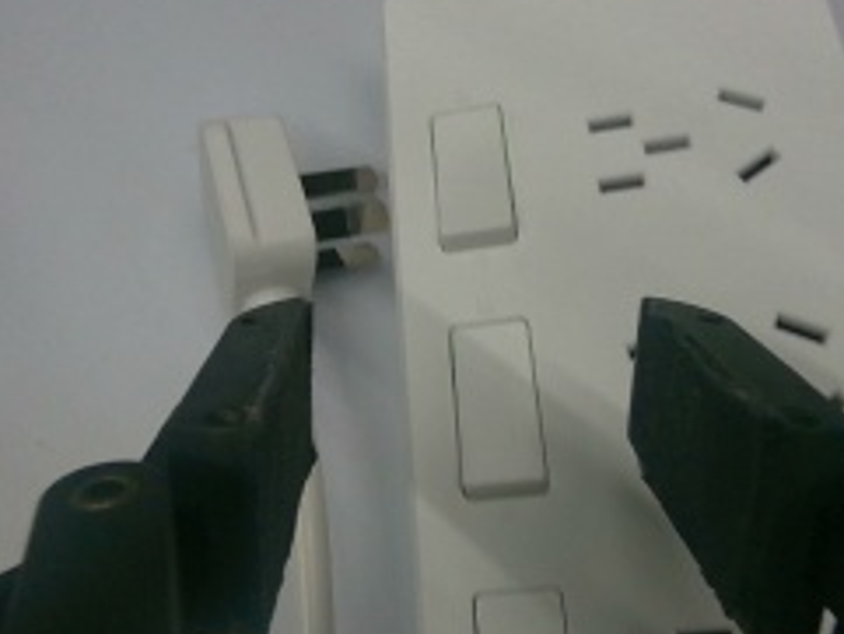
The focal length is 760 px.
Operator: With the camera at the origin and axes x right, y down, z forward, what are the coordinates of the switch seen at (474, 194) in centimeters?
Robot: (1.3, -2.2, 14.2)
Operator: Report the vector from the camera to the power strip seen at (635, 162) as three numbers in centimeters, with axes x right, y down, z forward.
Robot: (4.2, -2.7, 13.8)
